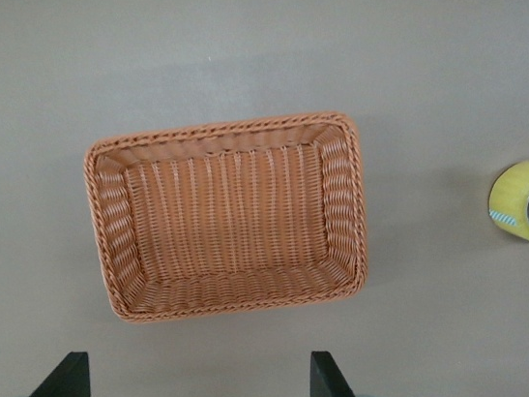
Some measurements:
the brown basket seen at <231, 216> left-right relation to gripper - right
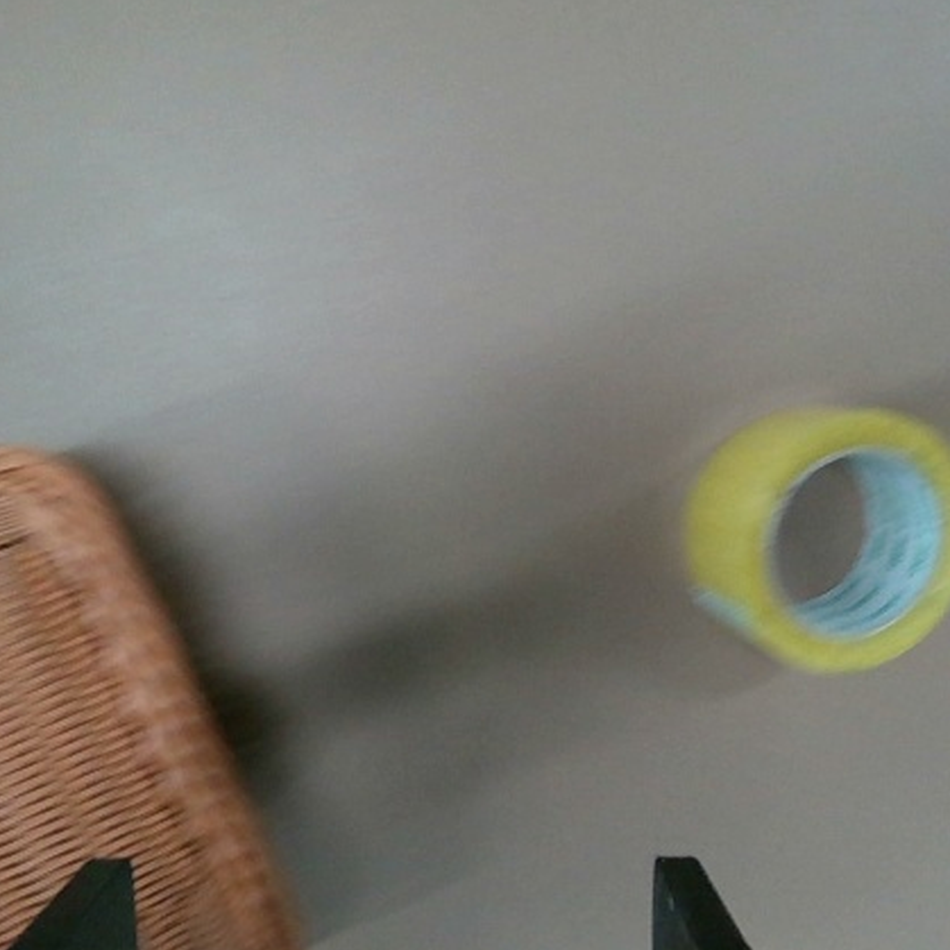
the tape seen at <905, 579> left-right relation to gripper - right
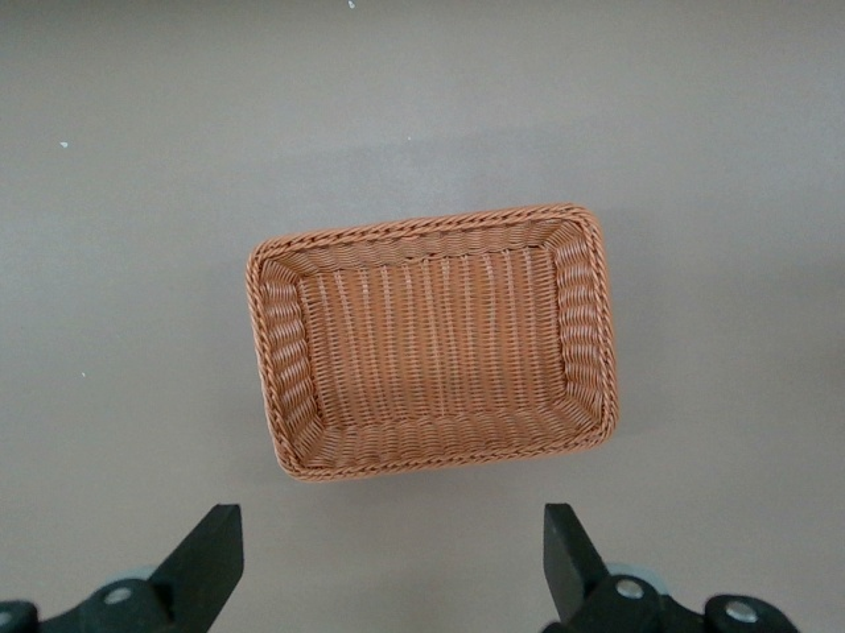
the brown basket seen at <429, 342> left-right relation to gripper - right
